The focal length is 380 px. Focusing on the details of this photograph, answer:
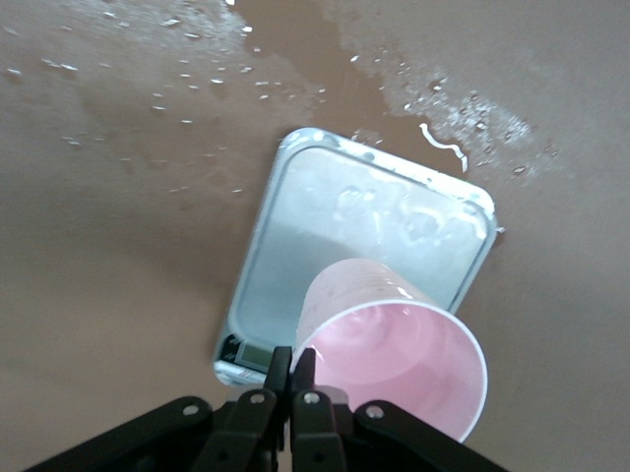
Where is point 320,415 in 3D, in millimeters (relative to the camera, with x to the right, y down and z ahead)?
(1, 50, 109)

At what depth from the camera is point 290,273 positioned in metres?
0.245

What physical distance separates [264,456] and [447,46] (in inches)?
9.69

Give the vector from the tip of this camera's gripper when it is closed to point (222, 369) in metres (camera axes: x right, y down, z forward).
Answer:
(-0.062, 0.036, 0.124)

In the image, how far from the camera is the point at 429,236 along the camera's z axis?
0.233 m

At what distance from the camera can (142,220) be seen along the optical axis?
27.7cm

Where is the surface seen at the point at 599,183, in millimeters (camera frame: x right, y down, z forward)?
(196, -40, 263)

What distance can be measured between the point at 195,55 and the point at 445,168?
0.594 ft

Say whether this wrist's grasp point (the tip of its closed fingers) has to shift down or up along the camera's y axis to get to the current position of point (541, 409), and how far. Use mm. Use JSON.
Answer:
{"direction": "down", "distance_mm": 82}

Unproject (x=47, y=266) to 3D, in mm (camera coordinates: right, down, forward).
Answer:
(-206, 20, 288)

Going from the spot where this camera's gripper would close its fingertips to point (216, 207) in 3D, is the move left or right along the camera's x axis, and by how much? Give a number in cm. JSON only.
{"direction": "left", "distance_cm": 6.3}

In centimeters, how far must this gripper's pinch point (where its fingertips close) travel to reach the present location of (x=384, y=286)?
5.8

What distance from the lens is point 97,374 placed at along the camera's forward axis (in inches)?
12.49

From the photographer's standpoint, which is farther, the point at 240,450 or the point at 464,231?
the point at 464,231

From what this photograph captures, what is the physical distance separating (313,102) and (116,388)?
283mm

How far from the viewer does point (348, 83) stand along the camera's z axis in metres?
0.246

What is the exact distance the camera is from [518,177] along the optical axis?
0.862 ft

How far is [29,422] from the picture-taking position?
1.092ft

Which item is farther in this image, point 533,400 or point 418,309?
point 533,400

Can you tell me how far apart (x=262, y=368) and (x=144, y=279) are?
0.113 meters

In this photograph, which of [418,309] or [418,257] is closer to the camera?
[418,309]

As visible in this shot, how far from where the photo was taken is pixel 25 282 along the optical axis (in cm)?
29.3

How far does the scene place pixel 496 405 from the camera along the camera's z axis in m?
0.321

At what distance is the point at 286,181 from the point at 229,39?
0.329ft

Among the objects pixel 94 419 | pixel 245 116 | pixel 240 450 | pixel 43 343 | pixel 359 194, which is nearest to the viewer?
pixel 240 450

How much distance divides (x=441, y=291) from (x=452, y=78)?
138mm

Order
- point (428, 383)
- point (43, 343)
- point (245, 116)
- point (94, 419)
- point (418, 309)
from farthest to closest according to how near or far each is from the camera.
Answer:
point (94, 419), point (43, 343), point (245, 116), point (418, 309), point (428, 383)
